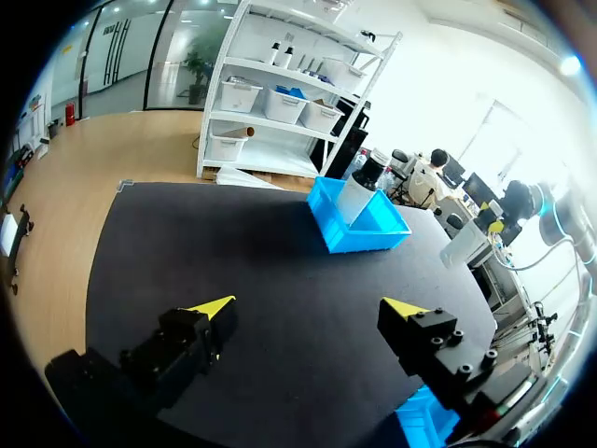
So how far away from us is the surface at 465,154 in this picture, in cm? 213.5 centimetres.
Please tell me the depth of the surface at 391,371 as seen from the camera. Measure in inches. Approximately 10.2 inches.
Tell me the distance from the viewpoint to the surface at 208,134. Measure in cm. The depth is 134.3 centimetres.
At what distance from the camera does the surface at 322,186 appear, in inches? Close to 16.5 inches.
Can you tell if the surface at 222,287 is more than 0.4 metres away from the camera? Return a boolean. false
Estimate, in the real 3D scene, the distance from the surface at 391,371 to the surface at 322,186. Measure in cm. Looks like 40.0 centimetres.
